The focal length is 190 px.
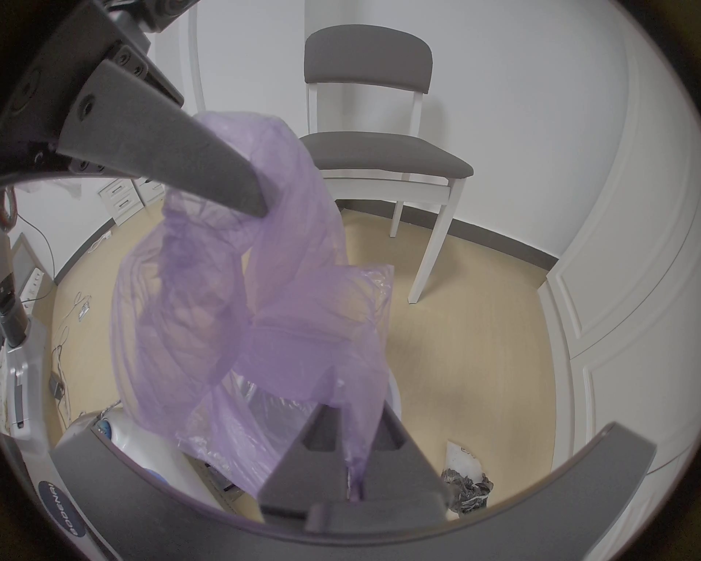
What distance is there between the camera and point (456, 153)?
2.052 feet

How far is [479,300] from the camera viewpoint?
2.026 feet

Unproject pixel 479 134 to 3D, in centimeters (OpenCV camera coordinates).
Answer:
(50.2, -57.1, 53.3)

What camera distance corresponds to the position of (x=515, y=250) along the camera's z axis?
2.520 ft

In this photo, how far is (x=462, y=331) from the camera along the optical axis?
0.537 meters

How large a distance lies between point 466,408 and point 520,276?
0.692 metres

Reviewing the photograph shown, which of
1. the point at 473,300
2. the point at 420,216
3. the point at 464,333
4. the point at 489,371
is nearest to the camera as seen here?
the point at 489,371

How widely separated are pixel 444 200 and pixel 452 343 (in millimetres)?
407

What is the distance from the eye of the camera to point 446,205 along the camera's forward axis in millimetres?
353

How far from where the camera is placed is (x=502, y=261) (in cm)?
77.0

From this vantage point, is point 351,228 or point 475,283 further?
point 351,228

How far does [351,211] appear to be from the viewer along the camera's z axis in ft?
3.305

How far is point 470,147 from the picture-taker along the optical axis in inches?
22.91

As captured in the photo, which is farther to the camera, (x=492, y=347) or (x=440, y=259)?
(x=440, y=259)

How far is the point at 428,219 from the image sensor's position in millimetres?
881

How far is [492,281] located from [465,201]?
38.1 cm

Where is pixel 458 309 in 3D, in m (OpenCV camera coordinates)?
(0.371, 0.097, 0.594)

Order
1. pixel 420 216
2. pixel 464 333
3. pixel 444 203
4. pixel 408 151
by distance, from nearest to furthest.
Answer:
pixel 408 151
pixel 444 203
pixel 464 333
pixel 420 216

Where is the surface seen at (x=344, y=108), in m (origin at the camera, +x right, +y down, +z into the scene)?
(-0.028, -0.755, 0.648)

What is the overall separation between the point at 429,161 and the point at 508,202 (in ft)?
2.270

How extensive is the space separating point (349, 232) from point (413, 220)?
0.340 metres

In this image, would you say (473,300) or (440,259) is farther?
(440,259)

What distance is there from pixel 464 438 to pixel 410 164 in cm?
61.2
